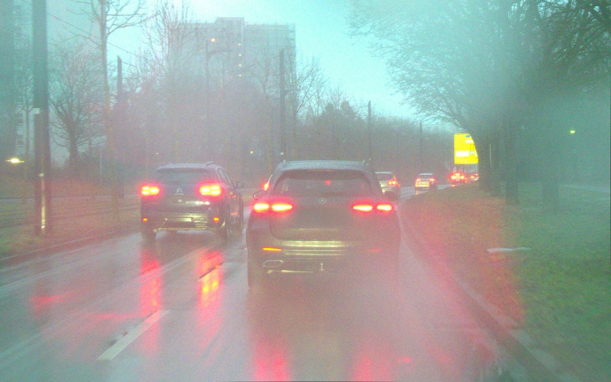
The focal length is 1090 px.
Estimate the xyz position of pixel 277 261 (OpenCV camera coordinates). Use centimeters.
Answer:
(-29, 83, 1229)

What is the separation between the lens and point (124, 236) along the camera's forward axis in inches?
865

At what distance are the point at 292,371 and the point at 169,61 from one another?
2715 centimetres

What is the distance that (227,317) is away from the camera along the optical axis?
11.8m

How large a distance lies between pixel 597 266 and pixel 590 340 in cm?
610

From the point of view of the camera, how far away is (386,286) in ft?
40.3

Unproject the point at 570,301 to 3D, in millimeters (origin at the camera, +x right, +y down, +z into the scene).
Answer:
(2678, 1137, 10941)

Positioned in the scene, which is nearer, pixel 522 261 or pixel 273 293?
pixel 273 293

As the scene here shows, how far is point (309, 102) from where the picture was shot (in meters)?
12.2

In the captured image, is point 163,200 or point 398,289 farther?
point 163,200

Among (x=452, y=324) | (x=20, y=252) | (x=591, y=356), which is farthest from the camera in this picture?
(x=20, y=252)

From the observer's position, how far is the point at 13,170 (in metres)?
78.2

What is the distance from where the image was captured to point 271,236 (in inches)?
484

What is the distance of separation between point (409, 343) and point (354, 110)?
2.65 meters

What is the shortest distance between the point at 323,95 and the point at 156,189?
10408 mm

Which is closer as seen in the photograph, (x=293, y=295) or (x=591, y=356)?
(x=591, y=356)

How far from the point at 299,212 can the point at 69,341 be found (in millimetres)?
3438

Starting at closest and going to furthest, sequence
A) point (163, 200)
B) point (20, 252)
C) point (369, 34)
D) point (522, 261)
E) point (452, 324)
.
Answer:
point (452, 324), point (522, 261), point (20, 252), point (163, 200), point (369, 34)

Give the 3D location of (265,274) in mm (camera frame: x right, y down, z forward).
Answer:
(-427, 978, 12255)

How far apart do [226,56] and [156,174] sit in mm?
26121

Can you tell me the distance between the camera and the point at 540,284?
1263 centimetres

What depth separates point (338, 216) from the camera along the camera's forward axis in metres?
12.3

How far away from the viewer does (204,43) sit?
124 ft
